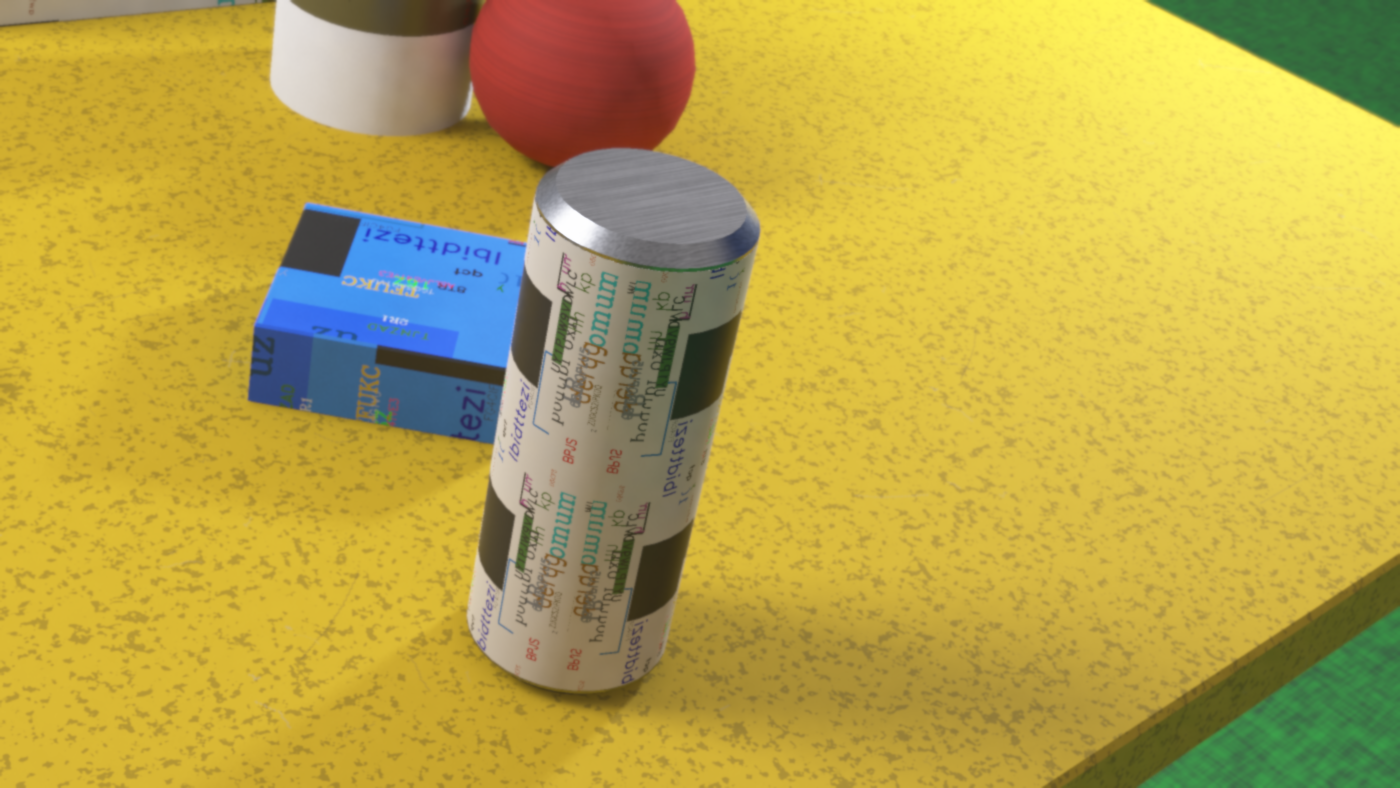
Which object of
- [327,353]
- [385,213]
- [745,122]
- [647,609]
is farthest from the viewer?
[745,122]

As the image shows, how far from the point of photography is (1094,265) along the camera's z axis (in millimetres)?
804

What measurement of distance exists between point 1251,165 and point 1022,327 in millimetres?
212

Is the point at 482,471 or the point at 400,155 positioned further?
the point at 400,155

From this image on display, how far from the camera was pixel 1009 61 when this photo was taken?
95.7 centimetres

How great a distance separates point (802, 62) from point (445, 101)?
0.614ft

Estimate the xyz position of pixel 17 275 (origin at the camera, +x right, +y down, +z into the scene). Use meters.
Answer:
(-0.212, -0.037, 0.661)

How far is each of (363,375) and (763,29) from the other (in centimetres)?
37.3

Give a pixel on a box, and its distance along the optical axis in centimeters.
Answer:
(389, 324), 62.6 centimeters

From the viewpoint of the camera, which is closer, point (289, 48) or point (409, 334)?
point (409, 334)

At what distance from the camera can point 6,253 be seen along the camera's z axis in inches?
26.40

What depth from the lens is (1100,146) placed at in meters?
0.90

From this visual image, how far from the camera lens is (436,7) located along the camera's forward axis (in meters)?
0.76

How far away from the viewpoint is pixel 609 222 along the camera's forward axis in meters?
0.48

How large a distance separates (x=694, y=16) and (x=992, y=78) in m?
0.13

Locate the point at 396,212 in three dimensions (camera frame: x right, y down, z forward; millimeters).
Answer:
(-105, -63, 739)

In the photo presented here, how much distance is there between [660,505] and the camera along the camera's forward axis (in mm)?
515

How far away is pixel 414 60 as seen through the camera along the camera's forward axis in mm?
771
